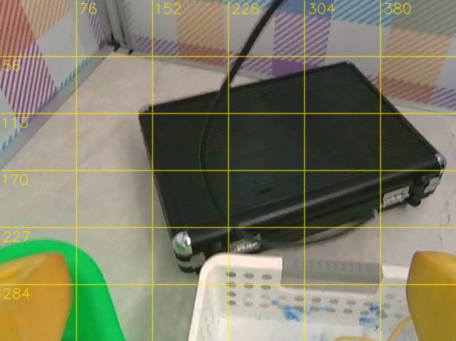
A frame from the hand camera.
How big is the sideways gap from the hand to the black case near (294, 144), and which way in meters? right: 0.066 metres
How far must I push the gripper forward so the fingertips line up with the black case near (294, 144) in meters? 0.335 metres
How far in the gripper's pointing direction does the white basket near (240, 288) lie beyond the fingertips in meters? 0.190 metres
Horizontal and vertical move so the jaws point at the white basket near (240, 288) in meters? right: 0.005 metres, then down: 0.216 metres
